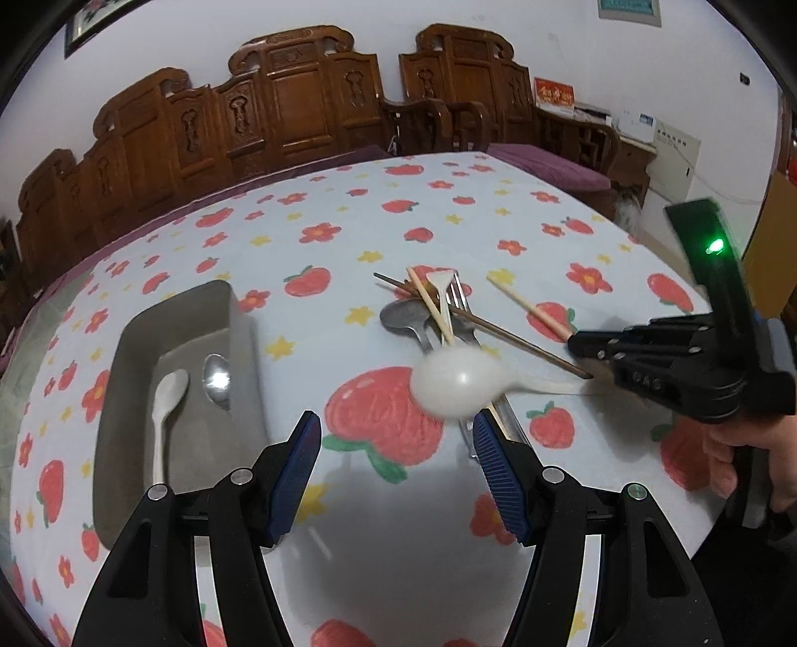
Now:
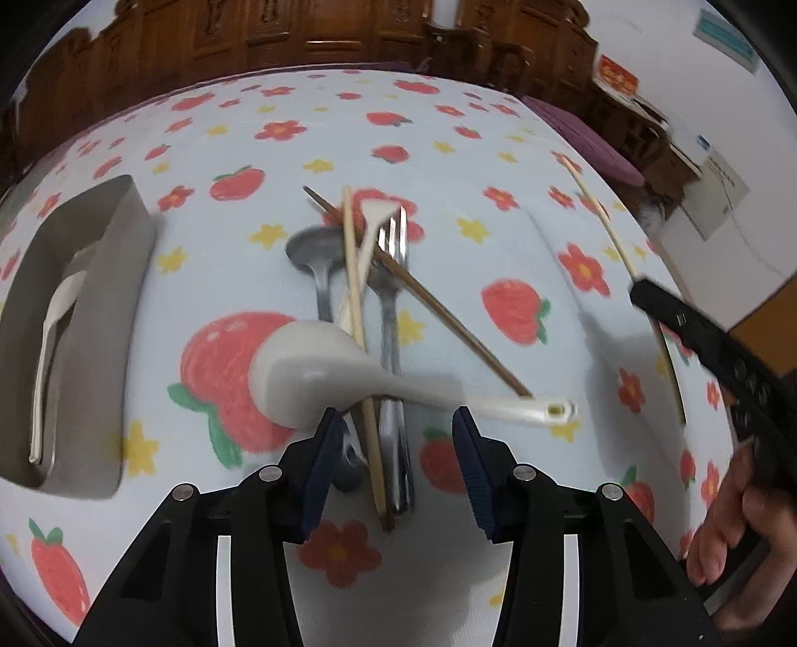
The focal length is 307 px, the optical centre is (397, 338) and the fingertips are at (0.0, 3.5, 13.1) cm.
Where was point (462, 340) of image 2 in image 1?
[527, 351]
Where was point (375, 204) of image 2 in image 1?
[435, 276]
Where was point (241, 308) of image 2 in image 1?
[363, 370]
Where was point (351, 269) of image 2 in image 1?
[440, 322]
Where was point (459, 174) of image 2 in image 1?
[474, 237]
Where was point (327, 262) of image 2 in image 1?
[421, 322]
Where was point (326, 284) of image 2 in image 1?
[426, 338]
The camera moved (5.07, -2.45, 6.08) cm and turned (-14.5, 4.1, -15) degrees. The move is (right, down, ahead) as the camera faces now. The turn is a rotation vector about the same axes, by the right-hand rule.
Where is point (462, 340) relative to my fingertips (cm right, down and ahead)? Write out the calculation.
In image 1: (527, 351)
Lens distortion: too large to triangulate
Estimated depth: about 17.2 cm
Right of the camera = (x - centre x) * depth / focal length = (462 - 397) * 17.2 / 307 = 3.6 cm
Down from the camera = (y - centre y) * depth / focal length = (340 - 338) * 17.2 / 307 = 0.1 cm
Offset = (right, down, depth) - fingertips = (3.6, 0.1, 17.2) - (0.0, 3.5, 13.1) = (3.6, -3.4, 4.1) cm
Would closing now pinch that exact spot? no
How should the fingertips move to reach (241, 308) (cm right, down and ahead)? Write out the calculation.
In image 1: (363, 370)
Lens distortion: too large to triangulate
Estimated depth: about 15.8 cm
Right of the camera: about -8.9 cm
Down from the camera: about -1.7 cm
Offset = (right, down, depth) - fingertips = (-8.9, -1.7, 15.8) - (0.0, 3.5, 13.1) = (-8.9, -5.2, 2.7) cm
Would closing now pinch that exact spot? no
